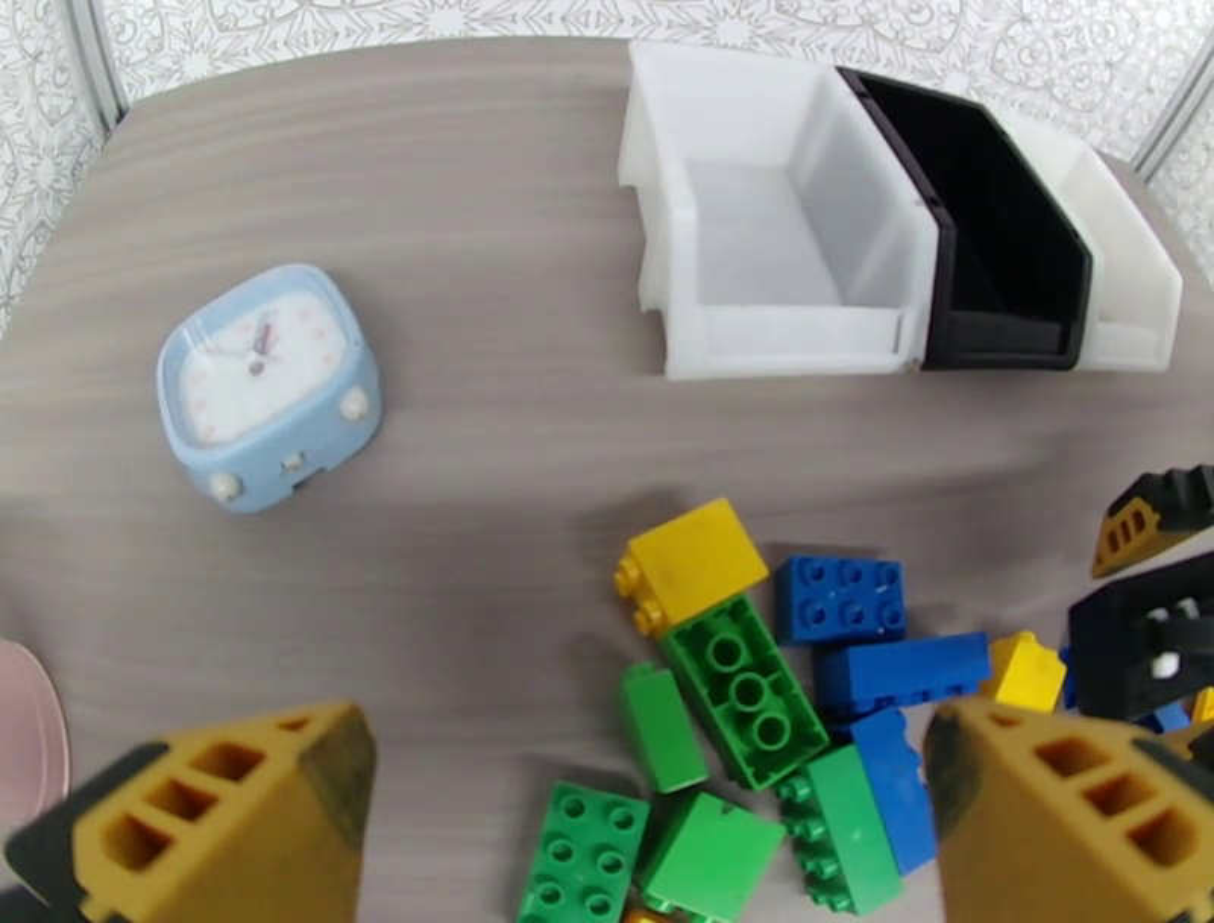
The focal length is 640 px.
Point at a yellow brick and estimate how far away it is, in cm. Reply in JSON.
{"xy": [691, 562], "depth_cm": 20.8}
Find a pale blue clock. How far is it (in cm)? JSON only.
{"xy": [270, 387], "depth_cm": 21.1}
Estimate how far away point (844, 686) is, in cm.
19.9
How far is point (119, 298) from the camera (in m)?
0.259
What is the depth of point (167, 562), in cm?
20.4
